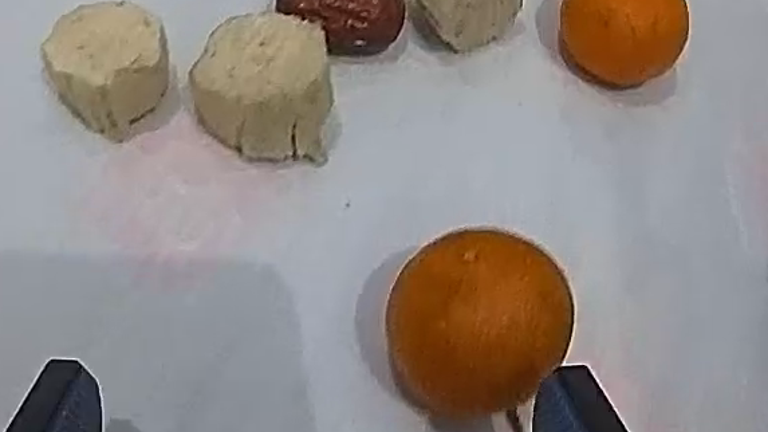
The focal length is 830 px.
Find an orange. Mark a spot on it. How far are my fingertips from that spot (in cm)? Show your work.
Where the fingertips would meet: at (312, 399), depth ~ 13.1 cm
Orange: at (476, 314), depth ~ 12.7 cm
Ahead = object depth - fingertip depth = 12.7 - 13.1 = -0.4 cm
Right of the fingertips ~ 2.6 cm
Down from the fingertips ~ -1.4 cm
Straight-line distance = sqrt(ahead**2 + right**2 + down**2) = sqrt((-0.4)**2 + 2.6**2 + (-1.4)**2) = 3.0 cm
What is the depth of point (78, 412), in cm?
10.9
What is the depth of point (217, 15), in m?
0.192
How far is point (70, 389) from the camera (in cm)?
10.9
